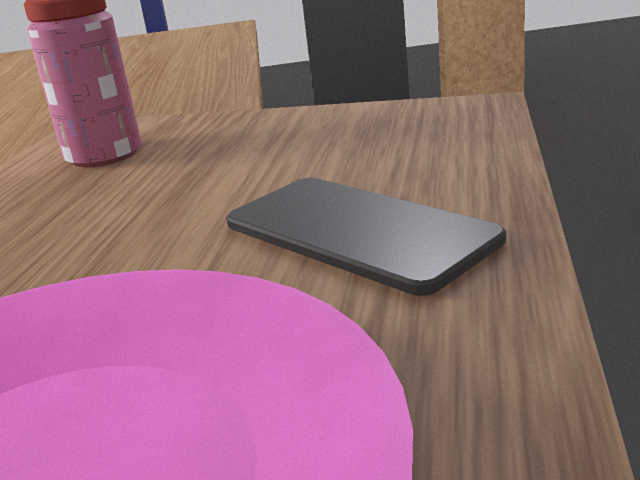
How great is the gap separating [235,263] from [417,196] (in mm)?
128

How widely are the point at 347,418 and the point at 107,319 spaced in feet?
0.460

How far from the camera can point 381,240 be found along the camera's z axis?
387 millimetres

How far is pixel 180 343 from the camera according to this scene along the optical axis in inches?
12.53

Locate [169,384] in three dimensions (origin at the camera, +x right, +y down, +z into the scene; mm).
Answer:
(-62, 60, 299)

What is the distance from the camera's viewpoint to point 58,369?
1.039 ft

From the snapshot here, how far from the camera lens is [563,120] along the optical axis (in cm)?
312.5

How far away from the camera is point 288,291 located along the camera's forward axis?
12.64 inches

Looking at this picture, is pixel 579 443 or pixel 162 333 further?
pixel 162 333

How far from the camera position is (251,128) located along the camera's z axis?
2.076ft

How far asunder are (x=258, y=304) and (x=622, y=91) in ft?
11.435

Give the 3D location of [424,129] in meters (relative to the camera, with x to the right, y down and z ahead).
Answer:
(0.083, -0.088, 0.575)

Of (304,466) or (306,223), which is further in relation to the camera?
(306,223)

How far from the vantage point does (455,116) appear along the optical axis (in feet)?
1.957

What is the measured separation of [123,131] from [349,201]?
23.4cm

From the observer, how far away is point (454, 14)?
302.7 centimetres

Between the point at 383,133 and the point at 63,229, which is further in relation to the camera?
the point at 383,133
